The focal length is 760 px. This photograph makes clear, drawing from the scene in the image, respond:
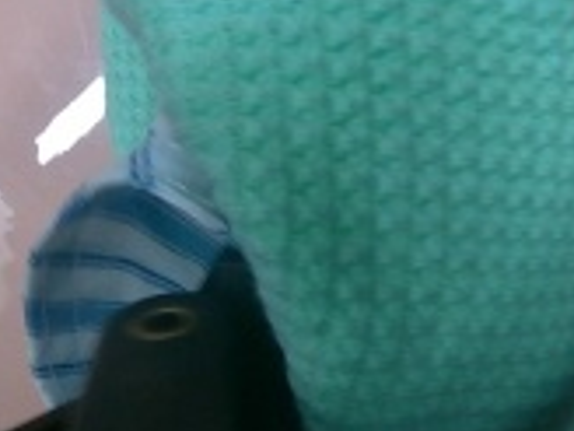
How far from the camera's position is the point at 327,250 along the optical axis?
62 mm

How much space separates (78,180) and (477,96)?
0.325 ft

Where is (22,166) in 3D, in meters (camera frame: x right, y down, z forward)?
(-0.045, -0.009, 0.146)

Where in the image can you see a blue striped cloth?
[85, 264]

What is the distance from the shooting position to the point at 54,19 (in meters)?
0.139

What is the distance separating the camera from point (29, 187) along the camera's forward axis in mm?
146

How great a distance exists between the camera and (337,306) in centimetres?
6.4

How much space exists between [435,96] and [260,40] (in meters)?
0.014

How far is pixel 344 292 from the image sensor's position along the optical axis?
0.207 ft

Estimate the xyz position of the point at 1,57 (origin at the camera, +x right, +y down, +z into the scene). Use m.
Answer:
(-0.047, -0.027, 0.143)

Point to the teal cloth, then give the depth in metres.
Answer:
(446, 50), 0.056 metres

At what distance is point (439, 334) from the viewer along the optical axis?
64 mm

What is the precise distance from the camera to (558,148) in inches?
2.36

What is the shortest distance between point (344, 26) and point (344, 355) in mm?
27

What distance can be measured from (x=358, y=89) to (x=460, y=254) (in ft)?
0.053

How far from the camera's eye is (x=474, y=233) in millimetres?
61
